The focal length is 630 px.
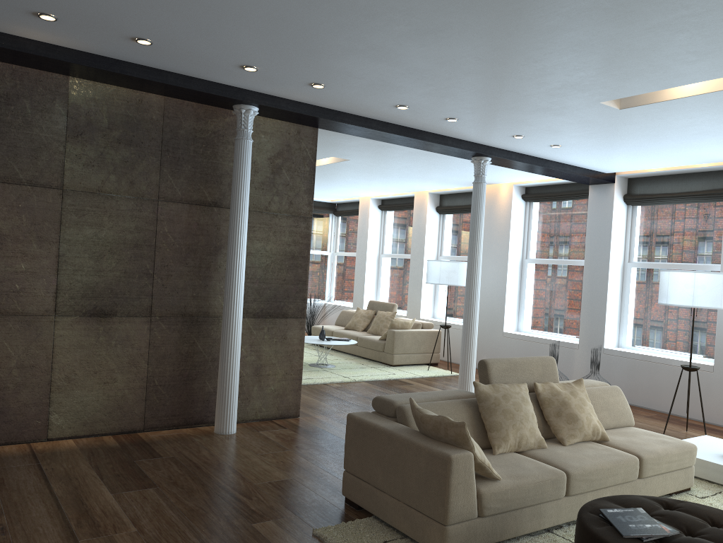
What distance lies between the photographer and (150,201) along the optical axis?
536 centimetres

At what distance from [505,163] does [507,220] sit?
2.56 meters

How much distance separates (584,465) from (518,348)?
571cm

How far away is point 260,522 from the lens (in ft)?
12.2

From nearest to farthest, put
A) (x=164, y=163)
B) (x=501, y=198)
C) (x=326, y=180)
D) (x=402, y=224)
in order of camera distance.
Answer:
(x=164, y=163)
(x=501, y=198)
(x=326, y=180)
(x=402, y=224)

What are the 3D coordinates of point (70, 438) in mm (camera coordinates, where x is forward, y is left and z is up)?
(5095, 2370, -1359)

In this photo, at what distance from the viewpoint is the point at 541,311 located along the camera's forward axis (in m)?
9.73

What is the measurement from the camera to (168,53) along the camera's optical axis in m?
4.53

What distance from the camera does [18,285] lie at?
15.8 ft

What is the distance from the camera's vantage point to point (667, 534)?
294 cm

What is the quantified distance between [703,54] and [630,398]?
5.32m

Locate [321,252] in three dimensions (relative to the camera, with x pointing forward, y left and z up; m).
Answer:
(14.61, 0.93, 0.45)

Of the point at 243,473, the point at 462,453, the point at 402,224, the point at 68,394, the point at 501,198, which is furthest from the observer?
the point at 402,224

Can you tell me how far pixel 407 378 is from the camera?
29.3 feet

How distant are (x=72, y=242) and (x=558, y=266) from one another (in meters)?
6.95

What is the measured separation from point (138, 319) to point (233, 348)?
2.74ft

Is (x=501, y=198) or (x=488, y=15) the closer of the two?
(x=488, y=15)

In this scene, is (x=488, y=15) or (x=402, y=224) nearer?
(x=488, y=15)

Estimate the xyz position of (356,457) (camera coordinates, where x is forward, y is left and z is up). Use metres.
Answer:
(3.97, 0.03, -1.18)

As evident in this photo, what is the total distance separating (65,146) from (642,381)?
7.04 m

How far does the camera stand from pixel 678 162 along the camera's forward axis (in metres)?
7.30

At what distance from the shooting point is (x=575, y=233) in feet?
30.6

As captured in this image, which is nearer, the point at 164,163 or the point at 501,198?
the point at 164,163
